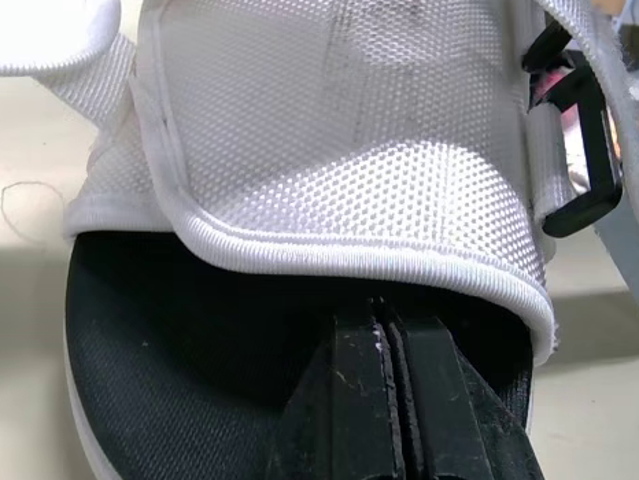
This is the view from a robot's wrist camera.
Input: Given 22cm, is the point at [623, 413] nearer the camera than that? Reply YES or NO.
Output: YES.
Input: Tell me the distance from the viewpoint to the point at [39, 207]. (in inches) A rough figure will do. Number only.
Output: 6
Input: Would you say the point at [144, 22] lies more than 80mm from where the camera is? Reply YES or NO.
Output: YES.
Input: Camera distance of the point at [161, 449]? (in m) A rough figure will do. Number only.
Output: 0.09
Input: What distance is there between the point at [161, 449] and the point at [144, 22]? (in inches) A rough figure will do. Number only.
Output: 3
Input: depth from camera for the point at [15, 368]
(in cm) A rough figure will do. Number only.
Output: 12
